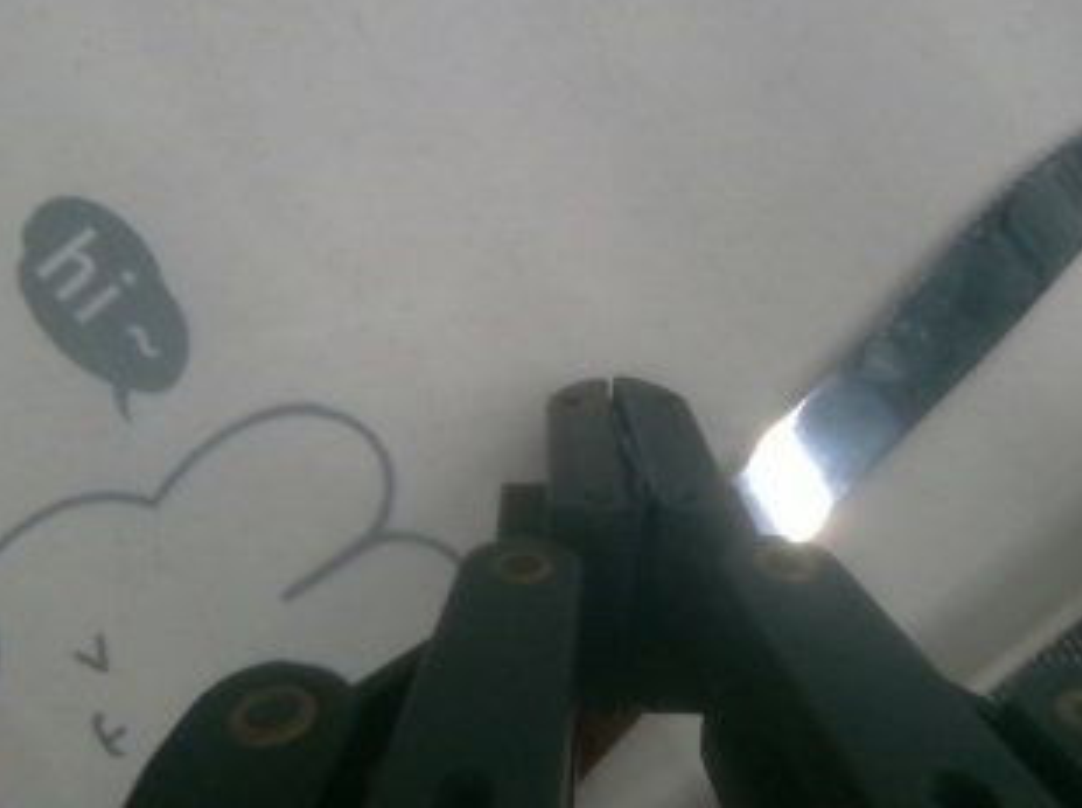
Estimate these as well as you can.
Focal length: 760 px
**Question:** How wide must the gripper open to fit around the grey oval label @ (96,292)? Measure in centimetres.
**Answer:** Approx. 1.9 centimetres.

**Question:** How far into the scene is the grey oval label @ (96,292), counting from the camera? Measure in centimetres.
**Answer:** Approx. 11.3 centimetres.

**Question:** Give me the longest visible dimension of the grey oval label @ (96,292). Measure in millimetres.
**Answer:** Approx. 33 millimetres.

